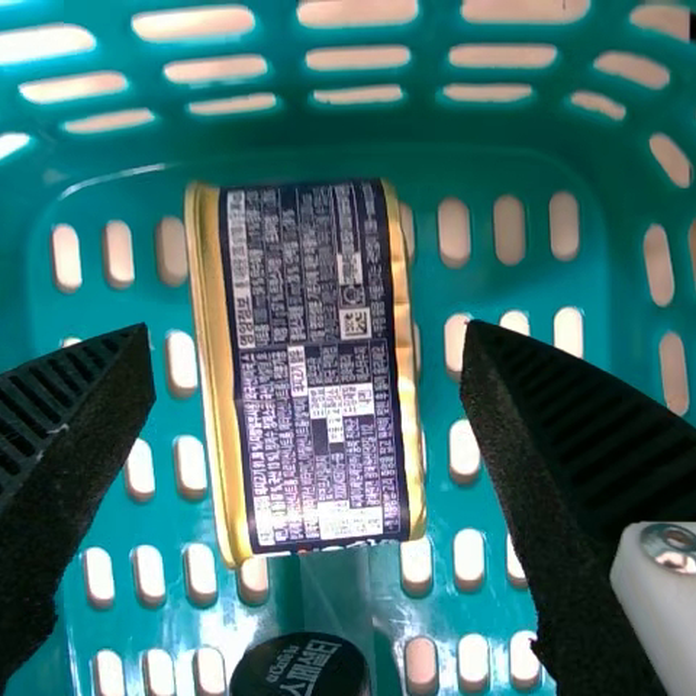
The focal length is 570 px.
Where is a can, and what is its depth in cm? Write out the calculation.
Pixel: (313, 379)
Endpoints: (290, 187), (326, 547)
Apparent span = √((326 − 290)² + (547 − 187)²) = 362 px
Actual span ≈ 9.1 cm
Depth = focal length × actual span ÷ apparent span = 570 × 9.1 ÷ 362 = 14.3 cm
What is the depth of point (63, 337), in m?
0.19
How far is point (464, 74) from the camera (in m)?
0.15
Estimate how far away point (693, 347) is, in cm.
15.8
